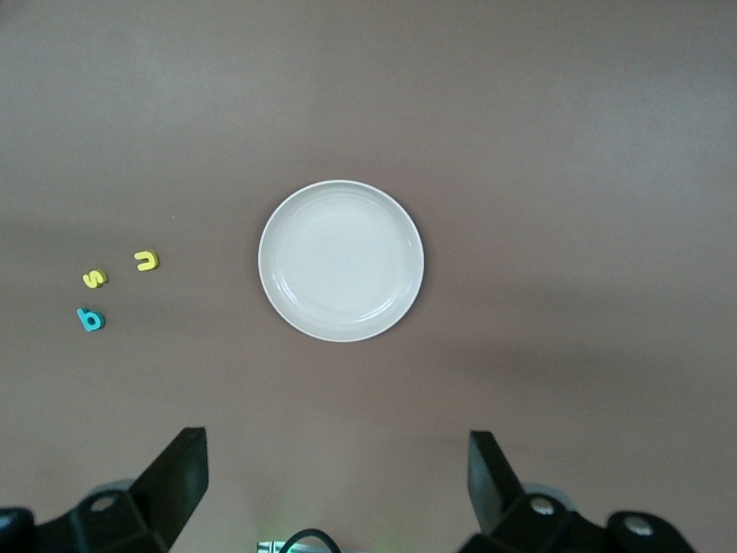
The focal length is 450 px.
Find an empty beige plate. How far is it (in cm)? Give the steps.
Location: (341, 259)
Endpoints: (258, 261), (424, 261)
Span in pixels = 424 - 258 = 166 px
Physical span ~ 20.0 cm
Depth = focal length * physical span / span in pixels = 450 * 20.0 / 166 = 54.2 cm
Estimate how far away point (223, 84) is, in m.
0.513
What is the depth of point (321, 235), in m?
0.546
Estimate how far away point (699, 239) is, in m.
0.539
